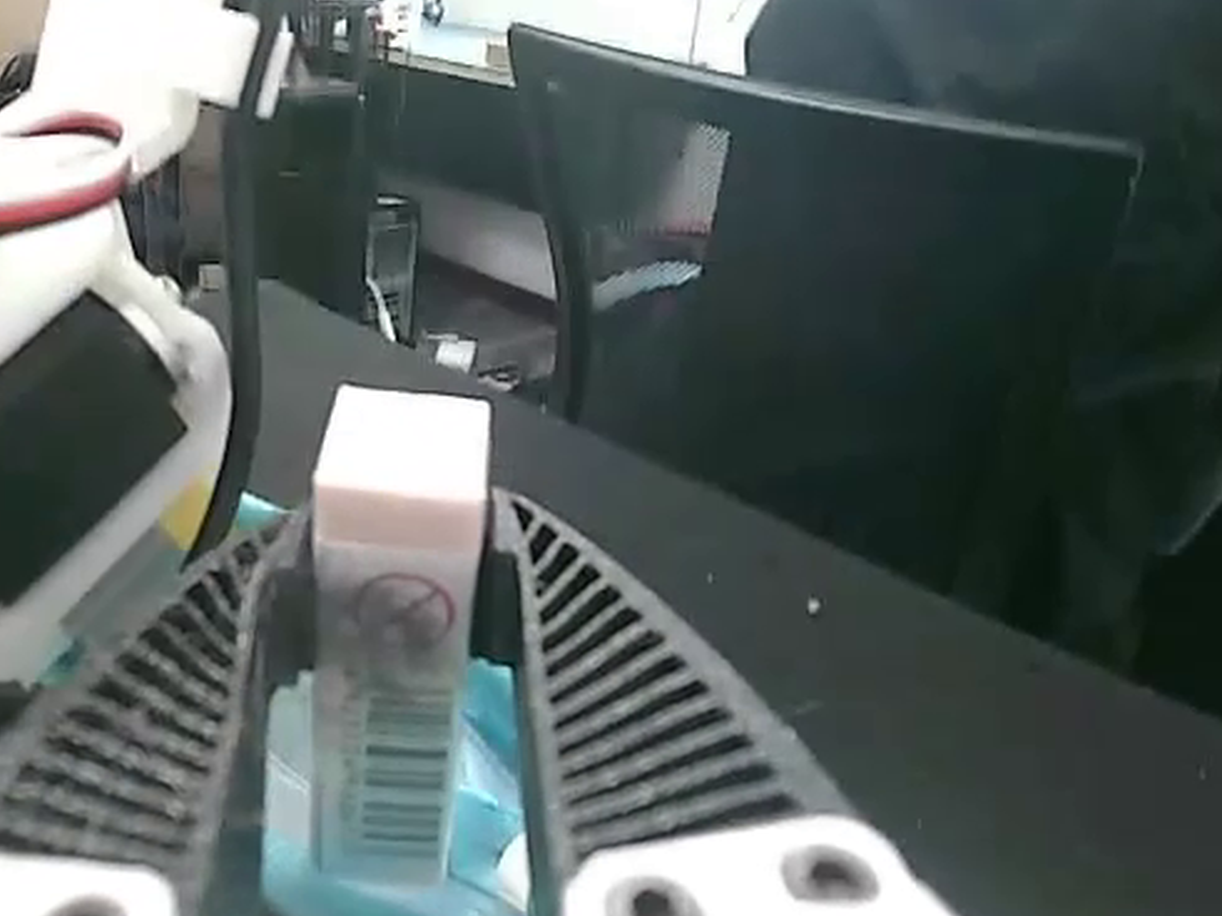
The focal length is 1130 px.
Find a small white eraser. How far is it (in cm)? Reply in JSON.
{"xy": [387, 601], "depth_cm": 12.1}
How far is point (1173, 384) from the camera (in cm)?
67.1
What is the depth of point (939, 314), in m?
0.660
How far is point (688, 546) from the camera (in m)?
0.459
